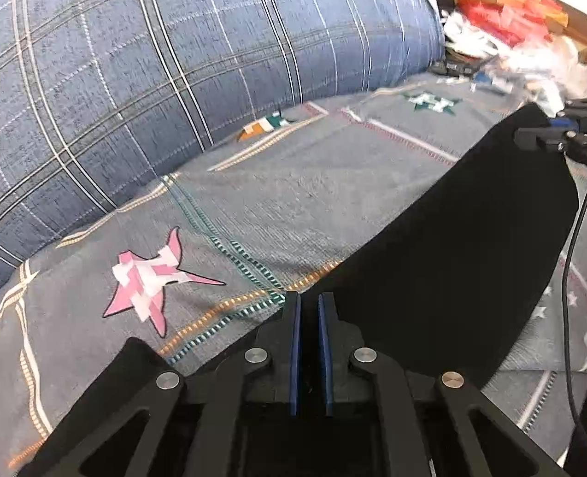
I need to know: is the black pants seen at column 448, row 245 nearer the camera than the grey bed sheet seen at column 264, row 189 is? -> Yes
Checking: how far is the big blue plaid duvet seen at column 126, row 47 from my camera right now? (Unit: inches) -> The big blue plaid duvet seen at column 126, row 47 sits about 9.0 inches away.
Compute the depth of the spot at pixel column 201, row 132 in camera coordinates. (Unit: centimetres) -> Somewhere near 34.1 centimetres.
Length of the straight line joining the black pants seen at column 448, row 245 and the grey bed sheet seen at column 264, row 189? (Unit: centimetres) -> The distance is about 16.4 centimetres.
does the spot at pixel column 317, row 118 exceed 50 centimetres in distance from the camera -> No
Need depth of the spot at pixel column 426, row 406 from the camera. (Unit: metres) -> The spot at pixel column 426, row 406 sits about 0.062 metres away.
